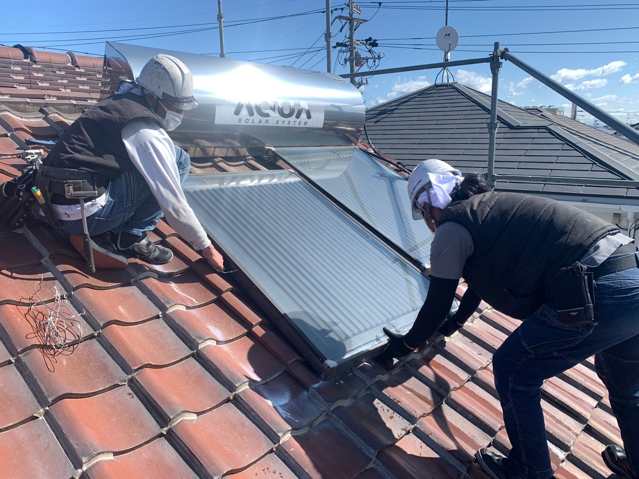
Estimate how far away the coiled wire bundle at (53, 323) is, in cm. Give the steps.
Opposite edges: (35, 284), (71, 353)
True span ≈ 31.6 cm
Apparent span = √((71 - 35)² + (353 - 284)²) = 78 px
Focal length ≈ 460 px
Distance from the camera = focal length × true span / apparent span = 460 × 31.6 / 78 = 186.4 cm
